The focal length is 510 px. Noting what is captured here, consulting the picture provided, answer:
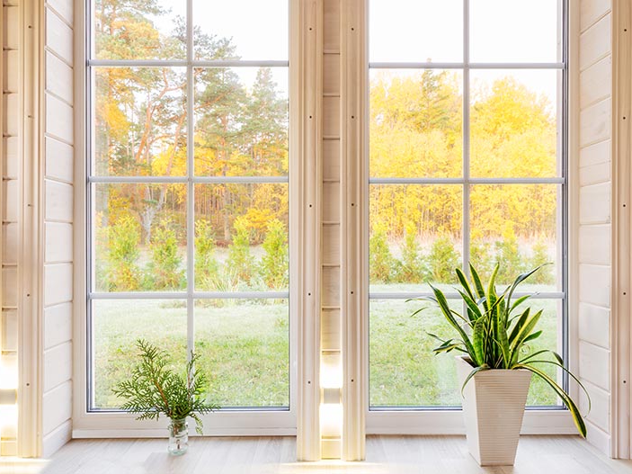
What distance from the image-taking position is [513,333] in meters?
1.82

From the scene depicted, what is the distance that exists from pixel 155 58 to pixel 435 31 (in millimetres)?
1153

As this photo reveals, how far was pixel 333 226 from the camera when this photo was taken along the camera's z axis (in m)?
1.87

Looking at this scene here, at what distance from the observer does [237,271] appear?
6.87 ft

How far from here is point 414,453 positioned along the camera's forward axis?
190cm

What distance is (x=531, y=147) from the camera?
2.10m

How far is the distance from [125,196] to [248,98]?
64cm

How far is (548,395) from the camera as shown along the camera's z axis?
6.92 ft

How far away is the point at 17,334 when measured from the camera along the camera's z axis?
186 centimetres

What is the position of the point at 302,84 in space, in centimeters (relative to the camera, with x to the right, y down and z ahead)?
(-5, -55, 185)

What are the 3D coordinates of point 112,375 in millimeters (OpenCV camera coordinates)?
(-832, 567, 2113)

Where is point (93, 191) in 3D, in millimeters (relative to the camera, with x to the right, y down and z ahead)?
(-909, -187, 2107)

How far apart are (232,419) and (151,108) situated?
1305 millimetres

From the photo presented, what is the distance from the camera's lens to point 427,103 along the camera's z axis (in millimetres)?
2092

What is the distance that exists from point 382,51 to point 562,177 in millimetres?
905

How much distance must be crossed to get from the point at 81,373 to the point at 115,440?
0.30 meters

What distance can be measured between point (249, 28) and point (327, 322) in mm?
1226

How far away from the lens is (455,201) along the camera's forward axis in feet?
6.87
